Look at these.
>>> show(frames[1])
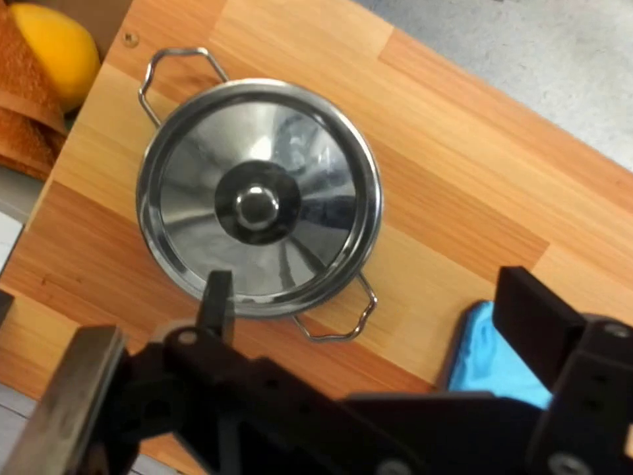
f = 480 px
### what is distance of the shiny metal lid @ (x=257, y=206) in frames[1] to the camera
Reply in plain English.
From the lens, the shiny metal lid @ (x=257, y=206) in frames[1] is about 20.9 cm away.

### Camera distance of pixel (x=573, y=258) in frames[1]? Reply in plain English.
The z-distance from the camera to pixel (x=573, y=258) in frames[1] is 25.0 cm.

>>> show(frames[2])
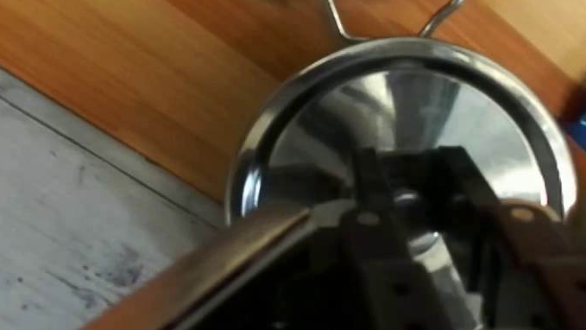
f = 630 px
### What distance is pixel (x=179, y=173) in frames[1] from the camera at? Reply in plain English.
Relative to the camera, pixel (x=179, y=173) in frames[1] sits at a depth of 20.2 cm.

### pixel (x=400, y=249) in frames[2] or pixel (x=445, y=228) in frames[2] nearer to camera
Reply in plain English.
For pixel (x=400, y=249) in frames[2] versus pixel (x=445, y=228) in frames[2], closer to the camera is pixel (x=400, y=249) in frames[2].

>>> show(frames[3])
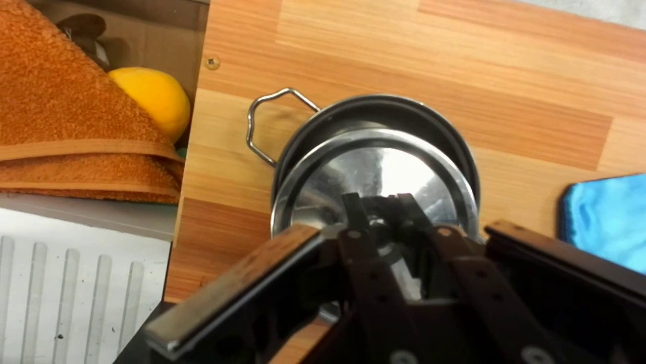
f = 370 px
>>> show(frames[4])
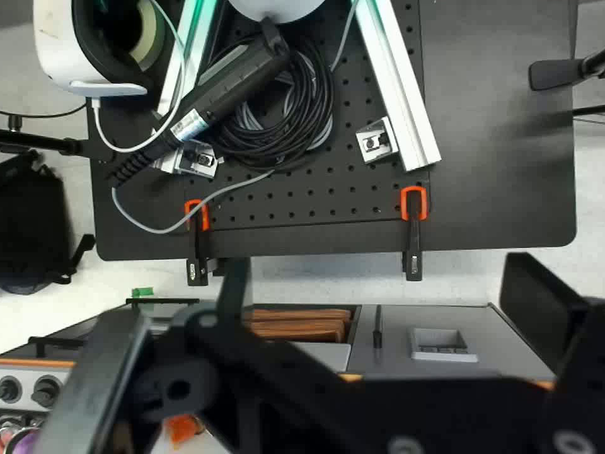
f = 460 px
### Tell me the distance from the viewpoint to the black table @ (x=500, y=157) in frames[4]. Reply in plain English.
The z-distance from the camera to the black table @ (x=500, y=157) in frames[4] is 52.7 cm.

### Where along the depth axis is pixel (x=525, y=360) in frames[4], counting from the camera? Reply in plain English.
The distance between the lens and pixel (x=525, y=360) in frames[4] is 79.7 cm.

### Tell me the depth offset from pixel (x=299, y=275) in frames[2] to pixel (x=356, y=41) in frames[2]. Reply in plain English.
Along the optical axis, pixel (x=356, y=41) in frames[2] lies beyond pixel (x=299, y=275) in frames[2] by 9.2 cm.

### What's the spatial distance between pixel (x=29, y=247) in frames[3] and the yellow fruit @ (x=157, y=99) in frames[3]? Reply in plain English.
The Euclidean distance from pixel (x=29, y=247) in frames[3] to the yellow fruit @ (x=157, y=99) in frames[3] measures 11.8 cm.

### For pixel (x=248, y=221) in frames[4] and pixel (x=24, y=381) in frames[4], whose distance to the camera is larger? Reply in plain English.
Looking at pixel (x=248, y=221) in frames[4] and pixel (x=24, y=381) in frames[4], the one further back is pixel (x=24, y=381) in frames[4].

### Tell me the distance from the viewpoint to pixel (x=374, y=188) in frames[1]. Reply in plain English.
Looking through the camera, pixel (x=374, y=188) in frames[1] is about 20.1 cm away.

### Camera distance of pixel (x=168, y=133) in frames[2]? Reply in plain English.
Along the camera's viewing axis, pixel (x=168, y=133) in frames[2] is 23.0 cm out.

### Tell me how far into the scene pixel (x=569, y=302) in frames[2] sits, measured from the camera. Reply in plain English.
From where the picture was taken, pixel (x=569, y=302) in frames[2] is about 9.1 cm away.

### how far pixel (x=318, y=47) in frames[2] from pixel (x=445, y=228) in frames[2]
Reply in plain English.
As the crow flies, pixel (x=318, y=47) in frames[2] to pixel (x=445, y=228) in frames[2] is 8.7 cm.

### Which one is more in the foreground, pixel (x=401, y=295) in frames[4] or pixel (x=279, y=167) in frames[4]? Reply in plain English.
Depth-wise, of pixel (x=401, y=295) in frames[4] and pixel (x=279, y=167) in frames[4], the nearer is pixel (x=279, y=167) in frames[4].

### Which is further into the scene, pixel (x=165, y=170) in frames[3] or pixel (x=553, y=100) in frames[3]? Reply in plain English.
Of pixel (x=165, y=170) in frames[3] and pixel (x=553, y=100) in frames[3], the one with the larger depth is pixel (x=165, y=170) in frames[3].

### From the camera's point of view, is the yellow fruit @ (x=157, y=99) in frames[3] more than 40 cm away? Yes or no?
No

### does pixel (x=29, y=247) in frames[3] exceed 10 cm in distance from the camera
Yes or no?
Yes

